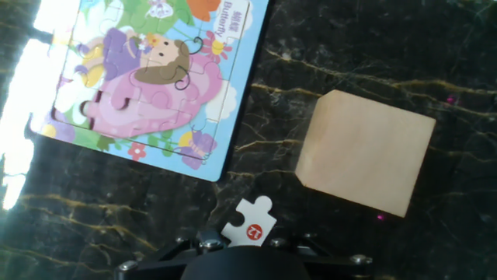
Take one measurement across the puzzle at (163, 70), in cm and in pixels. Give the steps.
Real size ≈ 14.7 cm
Edge pixels: (53, 42), (242, 91)
Size in the image = √((242 - 53)² + (91 - 42)²) = 195 px
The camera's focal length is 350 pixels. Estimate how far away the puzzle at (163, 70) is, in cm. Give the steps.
Depth = focal length · real size / size in the image = 350 · 14.7 / 195 = 26.4 cm
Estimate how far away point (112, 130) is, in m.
0.262
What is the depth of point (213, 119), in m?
0.259
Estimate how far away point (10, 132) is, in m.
0.268
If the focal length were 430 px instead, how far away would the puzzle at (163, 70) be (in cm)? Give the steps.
Depth = focal length · real size / size in the image = 430 · 14.7 / 195 = 32.4 cm
